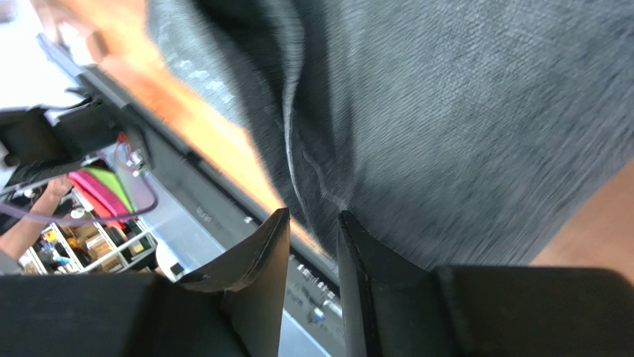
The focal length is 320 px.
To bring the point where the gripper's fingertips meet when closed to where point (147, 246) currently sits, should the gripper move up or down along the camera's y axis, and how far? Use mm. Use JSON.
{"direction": "down", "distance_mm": 915}

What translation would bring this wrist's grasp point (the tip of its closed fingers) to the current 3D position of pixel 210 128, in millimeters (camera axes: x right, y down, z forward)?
(-85, -58, 117)

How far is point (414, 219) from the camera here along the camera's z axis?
0.122m

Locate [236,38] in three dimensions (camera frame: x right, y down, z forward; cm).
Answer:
(-3.6, -6.5, 15.0)

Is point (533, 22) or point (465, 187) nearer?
point (533, 22)

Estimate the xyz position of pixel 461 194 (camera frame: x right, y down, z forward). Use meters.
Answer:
(0.049, 0.006, 0.105)

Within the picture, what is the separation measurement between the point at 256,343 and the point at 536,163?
0.086 m

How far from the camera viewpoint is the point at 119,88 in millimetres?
427

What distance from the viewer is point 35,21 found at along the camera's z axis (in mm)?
397

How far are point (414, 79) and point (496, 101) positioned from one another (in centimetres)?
2.5

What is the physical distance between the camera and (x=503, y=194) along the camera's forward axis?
3.76 inches

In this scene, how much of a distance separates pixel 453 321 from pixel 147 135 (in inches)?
17.50

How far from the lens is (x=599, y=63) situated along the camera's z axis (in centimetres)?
7.3

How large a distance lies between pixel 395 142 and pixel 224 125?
0.541 feet

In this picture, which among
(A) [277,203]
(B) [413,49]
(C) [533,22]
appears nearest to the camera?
(C) [533,22]

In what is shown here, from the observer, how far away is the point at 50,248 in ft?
11.378

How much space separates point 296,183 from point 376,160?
0.121 ft

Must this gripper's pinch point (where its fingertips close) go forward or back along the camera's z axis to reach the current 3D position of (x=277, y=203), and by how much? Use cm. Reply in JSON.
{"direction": "forward", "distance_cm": 10.1}

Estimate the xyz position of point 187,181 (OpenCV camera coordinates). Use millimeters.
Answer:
(-152, 5, 386)

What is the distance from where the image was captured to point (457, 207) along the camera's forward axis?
108 mm

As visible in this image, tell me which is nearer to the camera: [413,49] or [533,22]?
[533,22]

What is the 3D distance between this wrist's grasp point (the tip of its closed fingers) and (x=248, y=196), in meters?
0.149

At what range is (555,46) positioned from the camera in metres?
0.075

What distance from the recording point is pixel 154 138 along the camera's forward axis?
392mm

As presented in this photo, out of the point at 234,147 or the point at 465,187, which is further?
the point at 234,147

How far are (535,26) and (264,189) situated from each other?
0.205 meters

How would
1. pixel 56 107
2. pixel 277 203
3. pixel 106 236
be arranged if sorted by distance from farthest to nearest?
pixel 106 236 → pixel 56 107 → pixel 277 203
